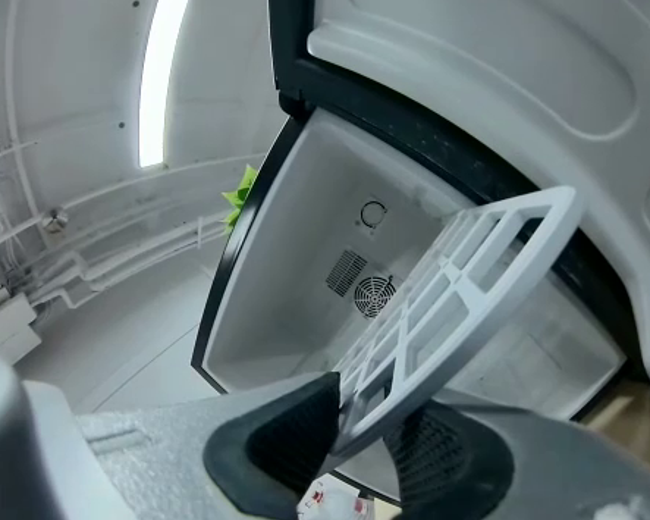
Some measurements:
Distance from camera to the spot at 195,375: does it exceed 92 inches?
=> no
Estimate how far the spot at 228,344 lies from the spot at 212,94 in the physical scene. Answer in inches. Answer in a sentence.
=> The distance is about 110.7 inches.
Find the depth of the spot at 228,344. Answer in inches. Tell me briefly.
=> 13.2 inches from the camera.
For the log: distance between the spot at 307,88 and the spot at 308,276? Answer in inches. Answer in a sentence.
=> It's about 13.7 inches.
Camera distance of the spot at 207,282? Answer in inches. Tell me briefly.
=> About 95.2 inches from the camera.
Compute the depth of the spot at 308,276 in camera coordinates. Answer in inches. Tell me briefly.
=> Roughly 17.8 inches.
The spot at 212,94 is further than the spot at 380,291 by how much? Answer in inches. Answer in a sentence.
=> That's about 65.8 inches.
